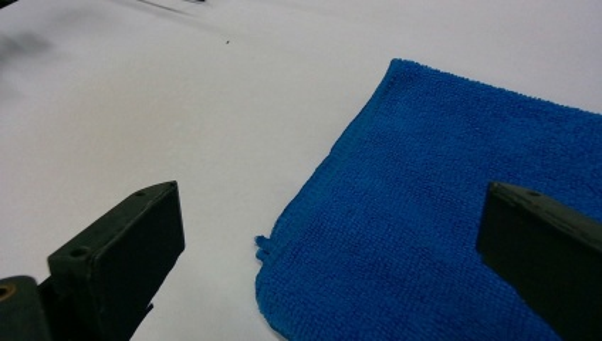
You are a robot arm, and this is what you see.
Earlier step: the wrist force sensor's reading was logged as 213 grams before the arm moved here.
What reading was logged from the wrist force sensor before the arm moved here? 213 grams
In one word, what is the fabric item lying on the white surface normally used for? Cleaning
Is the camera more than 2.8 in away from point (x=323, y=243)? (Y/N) Y
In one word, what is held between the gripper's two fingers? Nothing
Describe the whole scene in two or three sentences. A blue, textured cloth lies on a plain white surface, taking up much of the right side of the view. Two dark gripper fingers reach in from the lower left and the right, with open space between them. A small part of something dark shows at the top edge.
